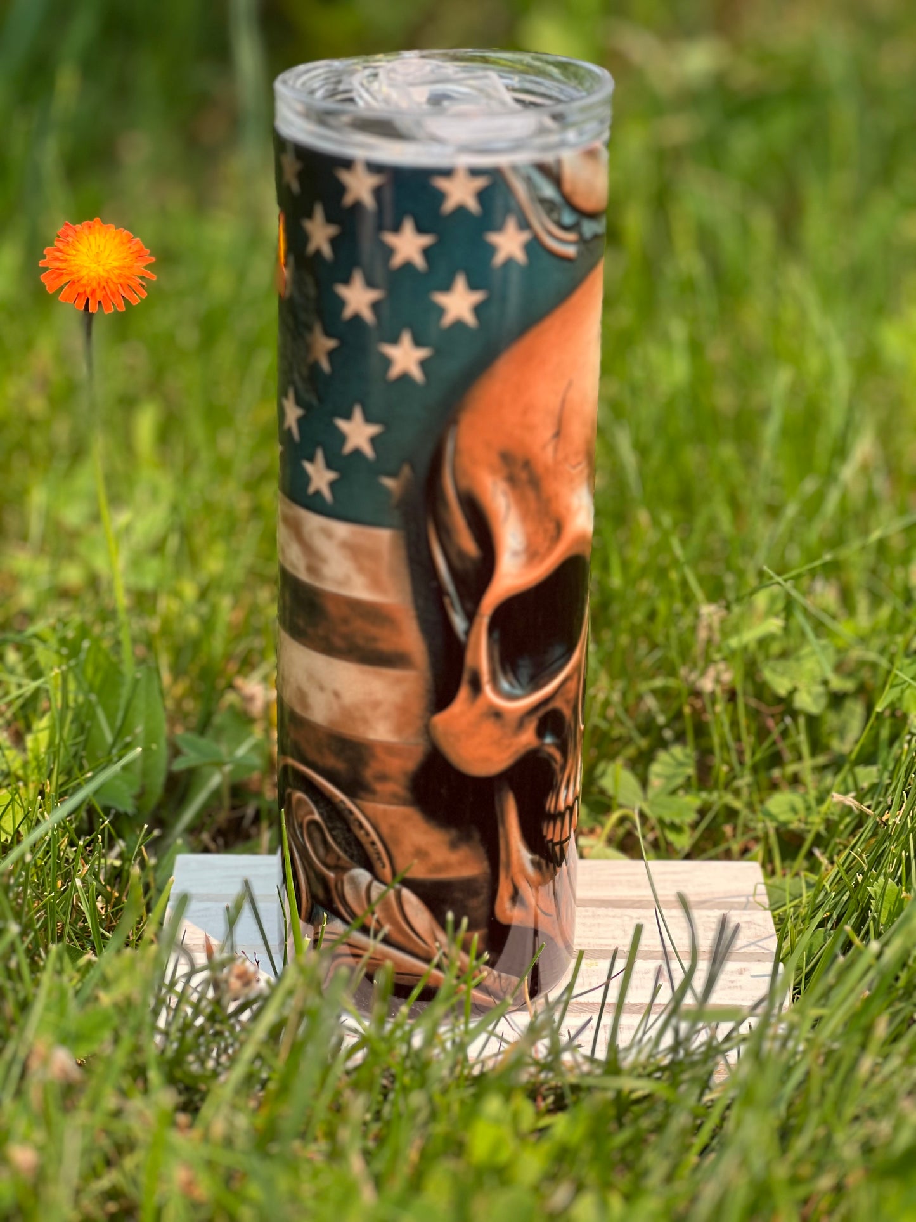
Estimate depth: the flower stem.
approximately 602 mm

camera to the clear plastic lid distance pls
approximately 494 mm

Along the viewing direction, how far away is the skinny tumbler near (436, 499)?
approximately 502 mm

Report the depth value at pixel (343, 554).
approximately 512 mm

Is pixel (449, 884) nearer to the camera than pixel (780, 718), or the other way round?
pixel (449, 884)

Tell me the distance from the viewpoint to pixel (347, 617).
approximately 517 mm

How much distance lies between the flower stem near (104, 503) and the skinny tumbler near (436, 499), point to point?
approximately 132 mm

How far is the clear plastic lid near (445, 106) to pixel (780, 718)?
approximately 256 mm

